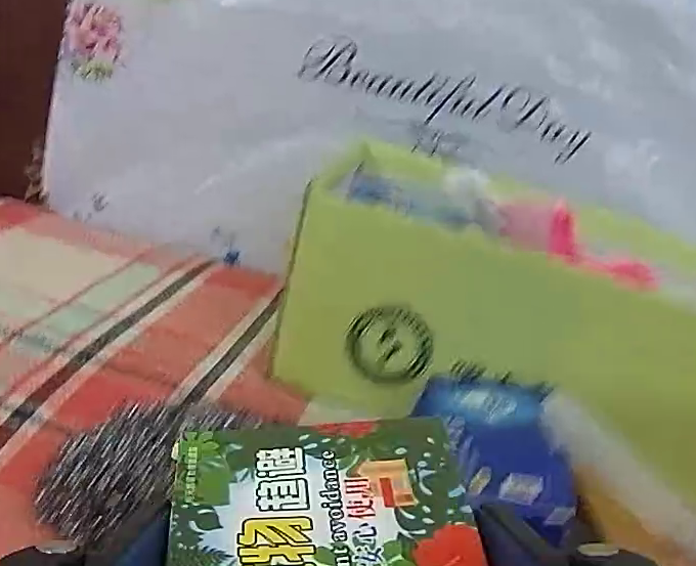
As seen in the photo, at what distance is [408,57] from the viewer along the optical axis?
432mm

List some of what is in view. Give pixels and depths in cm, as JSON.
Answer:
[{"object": "leafy printed box", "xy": [329, 553], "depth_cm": 12.7}]

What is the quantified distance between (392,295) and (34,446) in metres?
0.15

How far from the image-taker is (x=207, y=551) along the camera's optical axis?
127 mm

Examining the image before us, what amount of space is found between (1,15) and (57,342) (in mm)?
274

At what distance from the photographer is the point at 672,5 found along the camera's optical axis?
404mm

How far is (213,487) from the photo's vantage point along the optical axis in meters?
0.14

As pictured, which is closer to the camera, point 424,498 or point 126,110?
point 424,498

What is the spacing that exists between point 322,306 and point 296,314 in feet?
0.04

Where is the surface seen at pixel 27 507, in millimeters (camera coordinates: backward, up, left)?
(-213, -68, 99)

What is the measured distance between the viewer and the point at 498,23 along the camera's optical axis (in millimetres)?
420

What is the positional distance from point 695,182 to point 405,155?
17.9cm

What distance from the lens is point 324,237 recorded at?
0.30m

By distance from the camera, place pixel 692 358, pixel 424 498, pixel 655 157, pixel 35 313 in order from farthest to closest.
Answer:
1. pixel 655 157
2. pixel 35 313
3. pixel 692 358
4. pixel 424 498

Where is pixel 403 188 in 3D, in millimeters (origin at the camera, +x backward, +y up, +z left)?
(-450, 56, -33)

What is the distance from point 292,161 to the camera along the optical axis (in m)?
0.46

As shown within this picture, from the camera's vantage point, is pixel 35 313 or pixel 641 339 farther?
pixel 35 313

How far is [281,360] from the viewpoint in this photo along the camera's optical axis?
1.058ft
